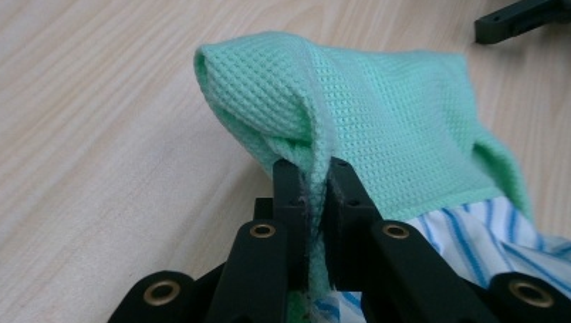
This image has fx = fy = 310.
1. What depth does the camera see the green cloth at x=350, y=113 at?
118 mm
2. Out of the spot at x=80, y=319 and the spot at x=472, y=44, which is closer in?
the spot at x=80, y=319
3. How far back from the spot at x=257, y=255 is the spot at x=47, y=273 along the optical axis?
57 mm
